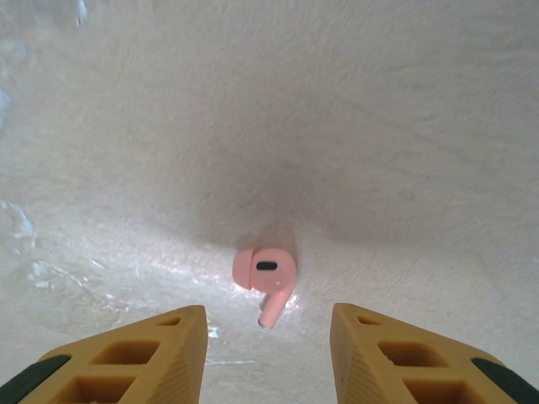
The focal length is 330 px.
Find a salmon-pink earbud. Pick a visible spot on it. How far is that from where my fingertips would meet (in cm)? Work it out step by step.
Where the fingertips would meet: at (269, 319), depth ≈ 9.4 cm
Salmon-pink earbud: at (266, 274), depth ≈ 11.0 cm
Forward = object depth - fingertip depth = 11.0 - 9.4 = 1.6 cm
Right of the fingertips ≈ -0.1 cm
Down from the fingertips ≈ -0.9 cm
Straight-line distance = sqrt(forward^2 + right^2 + down^2) = sqrt(1.6^2 + (-0.1)^2 + (-0.9)^2) = 1.8 cm
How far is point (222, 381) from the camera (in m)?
0.136
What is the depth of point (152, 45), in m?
0.101
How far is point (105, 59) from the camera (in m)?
0.103
